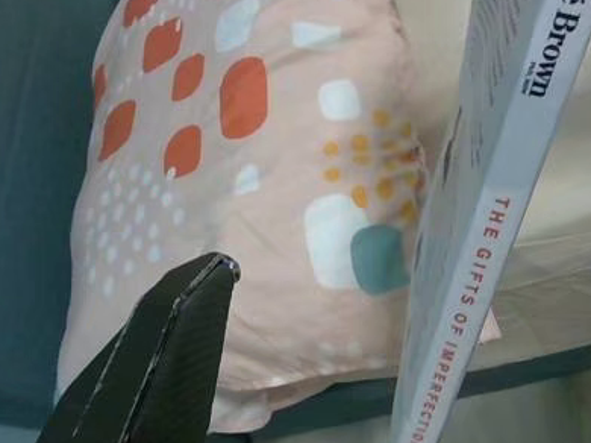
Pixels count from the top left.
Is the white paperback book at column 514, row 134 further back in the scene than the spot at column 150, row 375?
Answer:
yes
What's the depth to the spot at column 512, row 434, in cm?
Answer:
80.9
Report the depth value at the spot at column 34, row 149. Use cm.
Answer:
72.2
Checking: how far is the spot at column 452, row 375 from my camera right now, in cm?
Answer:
19.4
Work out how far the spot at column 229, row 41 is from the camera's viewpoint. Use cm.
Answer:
56.0
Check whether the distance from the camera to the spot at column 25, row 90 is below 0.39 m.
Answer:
no
